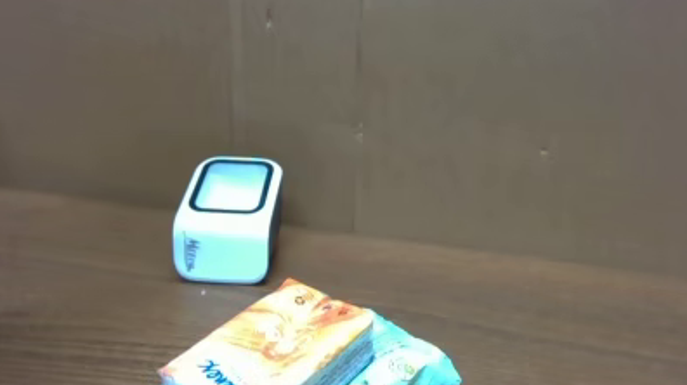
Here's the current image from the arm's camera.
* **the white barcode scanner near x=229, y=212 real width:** 94 millimeters.
